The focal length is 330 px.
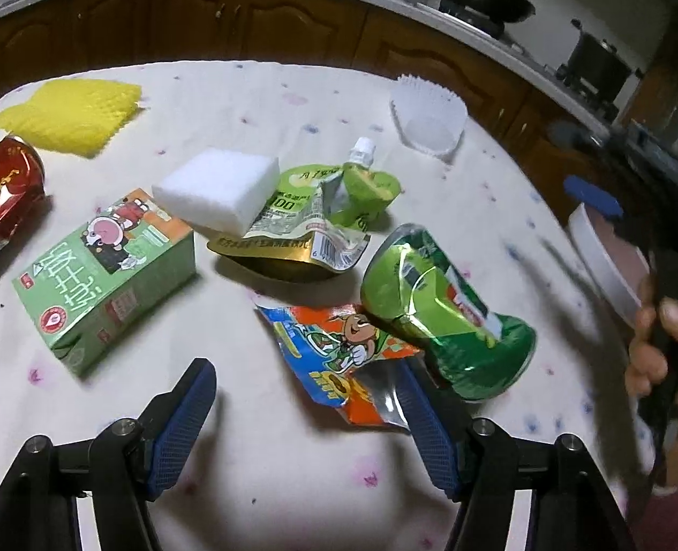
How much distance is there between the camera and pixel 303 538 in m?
0.10

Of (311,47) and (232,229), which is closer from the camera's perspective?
(232,229)

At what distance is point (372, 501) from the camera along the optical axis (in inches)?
4.77

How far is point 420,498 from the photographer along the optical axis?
0.13 m

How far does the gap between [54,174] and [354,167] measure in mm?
219

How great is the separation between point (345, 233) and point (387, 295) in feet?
0.15

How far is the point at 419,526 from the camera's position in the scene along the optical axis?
11.8 cm

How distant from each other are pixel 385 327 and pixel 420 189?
166 mm

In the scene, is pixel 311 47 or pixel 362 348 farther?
pixel 311 47

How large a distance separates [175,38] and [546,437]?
1.41 m

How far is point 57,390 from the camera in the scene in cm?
10.2

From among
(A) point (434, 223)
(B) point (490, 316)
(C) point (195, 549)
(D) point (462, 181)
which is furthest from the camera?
(D) point (462, 181)

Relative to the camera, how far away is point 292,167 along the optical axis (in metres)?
0.23

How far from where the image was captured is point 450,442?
0.241 feet

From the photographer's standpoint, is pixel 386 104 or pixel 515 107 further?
pixel 515 107

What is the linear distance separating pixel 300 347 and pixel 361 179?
11.1 centimetres

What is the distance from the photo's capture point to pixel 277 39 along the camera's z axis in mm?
800

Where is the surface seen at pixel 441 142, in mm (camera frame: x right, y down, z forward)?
(105, -132, 303)

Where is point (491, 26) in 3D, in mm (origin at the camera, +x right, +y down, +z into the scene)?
(483, -733, 698)

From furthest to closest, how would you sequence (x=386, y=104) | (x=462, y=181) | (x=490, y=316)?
(x=386, y=104), (x=462, y=181), (x=490, y=316)

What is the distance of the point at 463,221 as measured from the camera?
25.9 cm

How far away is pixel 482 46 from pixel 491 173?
53.2cm

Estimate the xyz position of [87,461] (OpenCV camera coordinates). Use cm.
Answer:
(-6.3, 4.8, 5.6)
